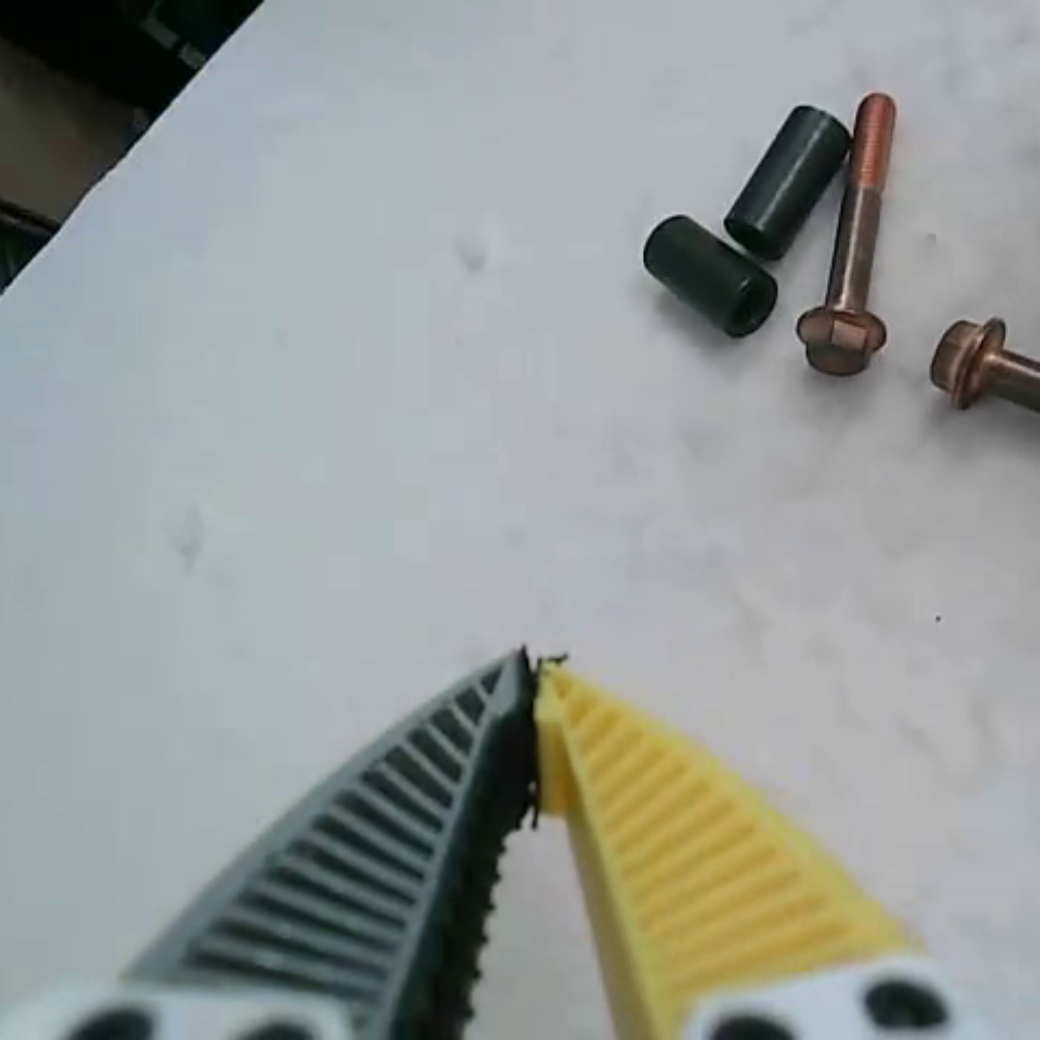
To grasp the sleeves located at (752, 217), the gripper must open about 18mm.
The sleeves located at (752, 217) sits 256mm from the camera.
